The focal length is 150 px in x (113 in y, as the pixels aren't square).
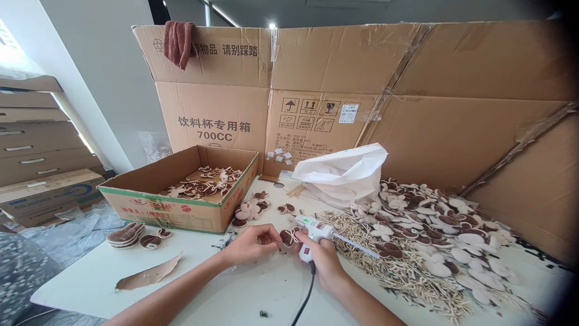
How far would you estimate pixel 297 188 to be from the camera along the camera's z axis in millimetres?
670

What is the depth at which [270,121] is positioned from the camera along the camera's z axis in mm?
603

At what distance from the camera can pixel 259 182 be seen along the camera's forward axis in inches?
26.70

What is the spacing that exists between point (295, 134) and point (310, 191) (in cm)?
33.5

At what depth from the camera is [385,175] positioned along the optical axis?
2.377 ft

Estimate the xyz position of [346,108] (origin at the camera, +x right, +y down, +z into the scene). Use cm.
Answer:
(19.5, -25.7, 54.9)

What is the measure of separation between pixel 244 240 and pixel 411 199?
2.175ft

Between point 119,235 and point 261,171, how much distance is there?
0.54 meters

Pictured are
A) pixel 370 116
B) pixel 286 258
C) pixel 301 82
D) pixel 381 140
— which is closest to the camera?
pixel 286 258

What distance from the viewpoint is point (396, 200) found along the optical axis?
609 mm

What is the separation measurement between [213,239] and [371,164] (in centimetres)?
49.9

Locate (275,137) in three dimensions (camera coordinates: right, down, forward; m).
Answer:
(-0.067, -0.146, 0.641)

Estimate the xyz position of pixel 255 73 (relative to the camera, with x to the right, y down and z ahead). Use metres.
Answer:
(-0.120, -0.415, 0.499)

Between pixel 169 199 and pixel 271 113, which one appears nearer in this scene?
pixel 169 199

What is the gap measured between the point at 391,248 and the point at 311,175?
0.34 metres

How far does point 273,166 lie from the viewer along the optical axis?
2.331 ft

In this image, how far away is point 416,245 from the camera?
1.561 ft

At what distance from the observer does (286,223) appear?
18.75 inches

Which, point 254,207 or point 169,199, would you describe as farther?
point 254,207

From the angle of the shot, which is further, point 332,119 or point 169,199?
point 332,119

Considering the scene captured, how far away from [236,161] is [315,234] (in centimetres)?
50.1

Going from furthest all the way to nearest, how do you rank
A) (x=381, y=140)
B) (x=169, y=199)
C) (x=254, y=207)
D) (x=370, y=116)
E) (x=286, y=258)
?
(x=381, y=140)
(x=370, y=116)
(x=254, y=207)
(x=286, y=258)
(x=169, y=199)

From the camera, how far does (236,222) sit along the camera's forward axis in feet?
1.39
